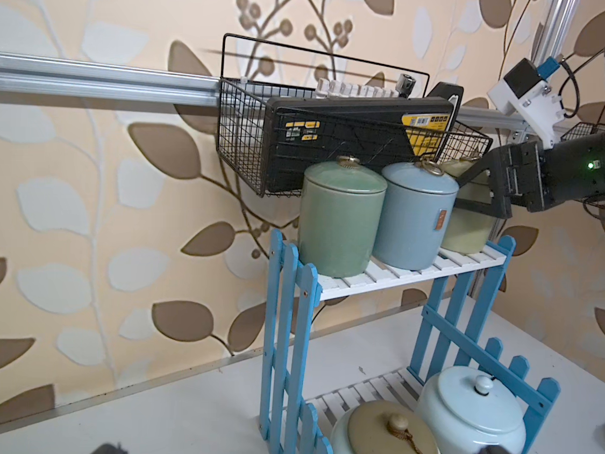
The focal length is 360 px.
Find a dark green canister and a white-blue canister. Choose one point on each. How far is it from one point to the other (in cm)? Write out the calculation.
Dark green canister: at (344, 189), depth ≈ 31.4 cm
White-blue canister: at (423, 189), depth ≈ 34.8 cm
Difference in the image plane ≈ 8.1 cm
Depth difference = 34.8 - 31.4 = 3.4 cm
Straight-line distance = √(difference in the image plane² + depth difference²) = √(8.1² + 3.4²) = 8.8 cm
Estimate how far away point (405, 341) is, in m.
0.743
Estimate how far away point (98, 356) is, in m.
0.534
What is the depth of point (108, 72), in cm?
38.8
